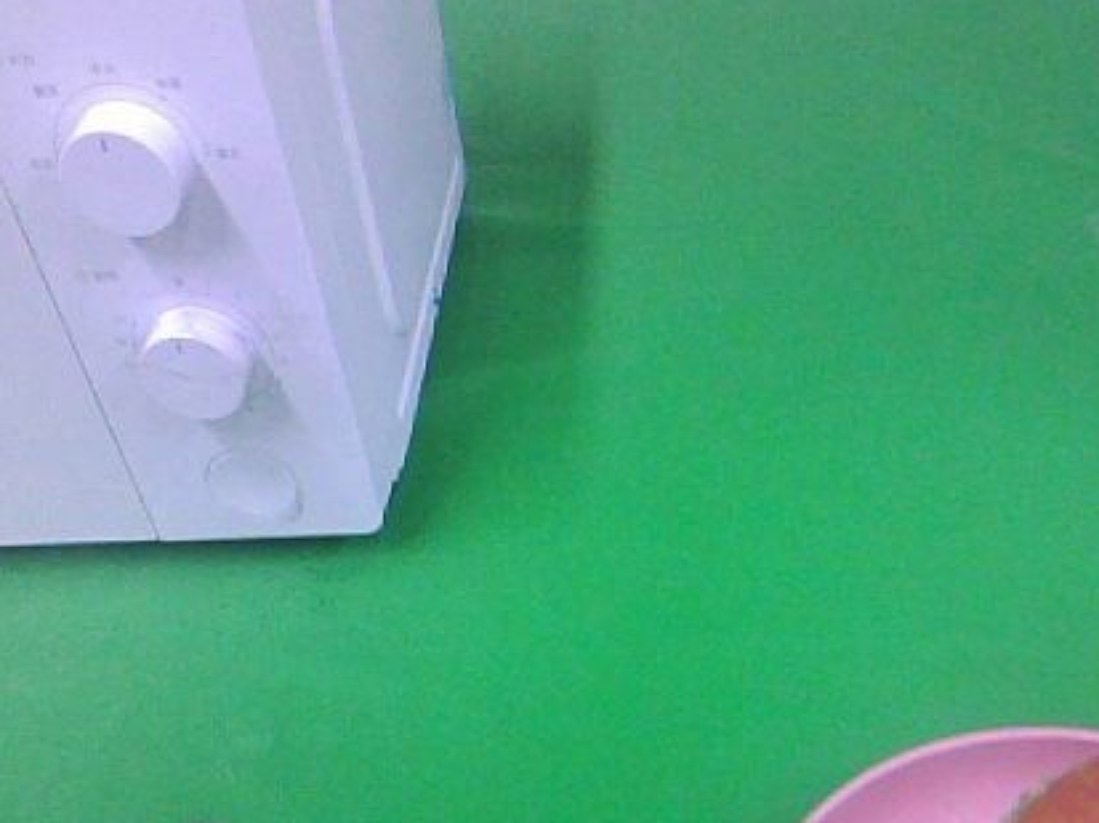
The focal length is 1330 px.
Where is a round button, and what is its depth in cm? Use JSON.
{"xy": [126, 163], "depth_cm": 40.8}
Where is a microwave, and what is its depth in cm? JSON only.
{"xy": [110, 246], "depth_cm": 44.8}
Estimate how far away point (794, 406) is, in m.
0.588
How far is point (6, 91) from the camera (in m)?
0.410
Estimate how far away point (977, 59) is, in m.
0.785
